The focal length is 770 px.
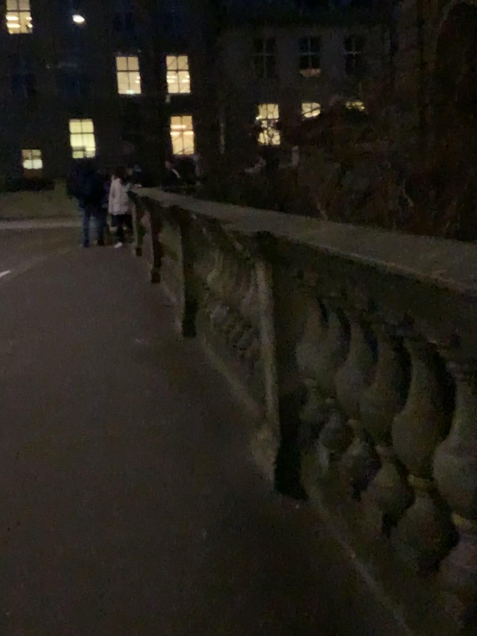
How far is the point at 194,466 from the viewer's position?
11.2 ft

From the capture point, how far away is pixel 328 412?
9.39 feet

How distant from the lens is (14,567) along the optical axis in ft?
8.70

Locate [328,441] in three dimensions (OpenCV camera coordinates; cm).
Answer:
(33, 45, 285)

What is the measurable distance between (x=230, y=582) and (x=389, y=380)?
80cm

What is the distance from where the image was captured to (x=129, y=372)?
5.00m

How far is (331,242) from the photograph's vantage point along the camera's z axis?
2.20 meters

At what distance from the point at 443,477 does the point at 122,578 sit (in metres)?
1.13

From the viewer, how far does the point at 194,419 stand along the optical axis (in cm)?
403

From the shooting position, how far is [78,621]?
90.7 inches

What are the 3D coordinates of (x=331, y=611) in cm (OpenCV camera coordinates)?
(27, 83, 224)

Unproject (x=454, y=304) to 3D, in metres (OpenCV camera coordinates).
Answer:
(0.47, -0.03, 1.69)

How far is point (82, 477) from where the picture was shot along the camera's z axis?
11.1 feet

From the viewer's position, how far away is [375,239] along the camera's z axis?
206 centimetres
